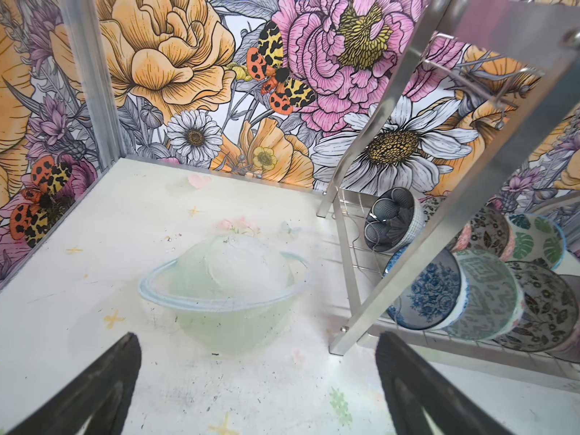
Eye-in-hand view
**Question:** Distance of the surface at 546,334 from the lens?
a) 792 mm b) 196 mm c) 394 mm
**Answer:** c

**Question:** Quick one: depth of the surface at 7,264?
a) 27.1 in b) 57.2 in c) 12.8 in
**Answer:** c

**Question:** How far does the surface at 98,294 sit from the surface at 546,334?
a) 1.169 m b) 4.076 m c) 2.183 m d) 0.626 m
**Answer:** d

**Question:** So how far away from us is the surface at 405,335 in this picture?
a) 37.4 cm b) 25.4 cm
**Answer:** a

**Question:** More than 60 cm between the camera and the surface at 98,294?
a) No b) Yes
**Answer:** a

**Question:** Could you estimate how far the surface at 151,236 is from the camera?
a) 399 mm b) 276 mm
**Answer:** a

